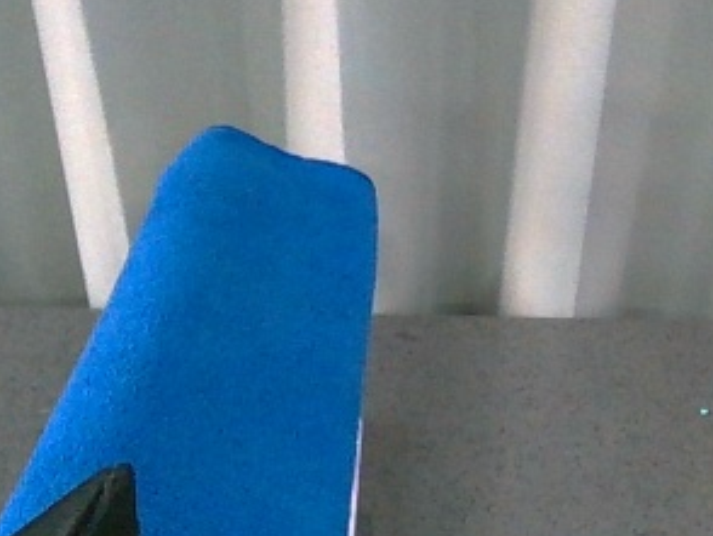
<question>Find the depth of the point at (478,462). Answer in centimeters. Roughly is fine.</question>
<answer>around 53 centimeters</answer>
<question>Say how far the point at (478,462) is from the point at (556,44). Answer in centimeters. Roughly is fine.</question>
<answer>around 24 centimeters</answer>
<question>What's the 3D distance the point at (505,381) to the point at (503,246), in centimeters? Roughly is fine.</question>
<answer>around 11 centimeters</answer>
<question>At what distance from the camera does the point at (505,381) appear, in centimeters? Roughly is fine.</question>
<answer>around 59 centimeters</answer>
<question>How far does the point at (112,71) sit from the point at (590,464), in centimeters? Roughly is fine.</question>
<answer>around 35 centimeters</answer>
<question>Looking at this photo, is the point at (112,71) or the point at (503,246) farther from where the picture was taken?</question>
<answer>the point at (503,246)</answer>
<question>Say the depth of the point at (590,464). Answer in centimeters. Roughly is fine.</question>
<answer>around 53 centimeters</answer>
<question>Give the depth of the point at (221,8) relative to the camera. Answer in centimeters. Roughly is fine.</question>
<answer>around 60 centimeters</answer>
